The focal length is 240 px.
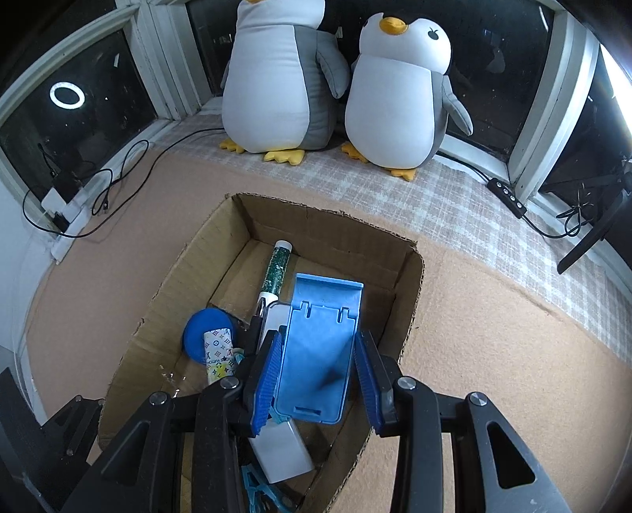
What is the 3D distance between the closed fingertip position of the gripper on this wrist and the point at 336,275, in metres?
0.097

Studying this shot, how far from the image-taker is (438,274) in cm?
21.7

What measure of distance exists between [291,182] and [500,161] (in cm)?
32.5

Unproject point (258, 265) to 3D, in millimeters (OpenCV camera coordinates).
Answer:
(-56, -8, 227)

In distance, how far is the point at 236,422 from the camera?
2.46 inches

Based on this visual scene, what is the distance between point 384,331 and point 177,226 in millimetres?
270

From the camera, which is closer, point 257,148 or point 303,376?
point 303,376

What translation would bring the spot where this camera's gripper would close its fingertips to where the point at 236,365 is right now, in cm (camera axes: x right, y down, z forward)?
(-6.0, 3.0, 3.2)

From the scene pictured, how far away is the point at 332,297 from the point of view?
127mm

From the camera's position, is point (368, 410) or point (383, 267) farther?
point (383, 267)

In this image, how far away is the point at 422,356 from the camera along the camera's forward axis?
0.601 ft

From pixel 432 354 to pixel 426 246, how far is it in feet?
0.356

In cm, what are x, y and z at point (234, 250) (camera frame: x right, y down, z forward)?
(-8.1, -2.2, 22.9)

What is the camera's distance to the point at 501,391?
157mm

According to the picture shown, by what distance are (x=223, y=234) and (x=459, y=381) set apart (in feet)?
0.807

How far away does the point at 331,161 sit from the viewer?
307mm

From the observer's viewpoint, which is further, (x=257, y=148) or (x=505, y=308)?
(x=257, y=148)

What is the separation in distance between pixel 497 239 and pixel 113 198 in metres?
0.629

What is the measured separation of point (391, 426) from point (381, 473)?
0.448ft

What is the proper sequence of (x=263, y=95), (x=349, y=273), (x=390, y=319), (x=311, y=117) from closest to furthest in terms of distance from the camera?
(x=390, y=319) → (x=349, y=273) → (x=263, y=95) → (x=311, y=117)

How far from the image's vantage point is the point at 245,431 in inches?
2.47

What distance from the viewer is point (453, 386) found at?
167 mm

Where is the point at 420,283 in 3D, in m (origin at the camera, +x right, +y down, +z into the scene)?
(0.064, 0.006, 0.142)

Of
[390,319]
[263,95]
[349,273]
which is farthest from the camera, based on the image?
[263,95]

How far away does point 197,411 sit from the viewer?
0.060 metres

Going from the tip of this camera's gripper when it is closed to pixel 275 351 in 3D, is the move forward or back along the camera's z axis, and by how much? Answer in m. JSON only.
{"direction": "back", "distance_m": 0.026}

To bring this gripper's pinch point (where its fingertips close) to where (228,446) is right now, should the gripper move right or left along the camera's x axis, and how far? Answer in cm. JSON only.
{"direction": "left", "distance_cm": 2.5}
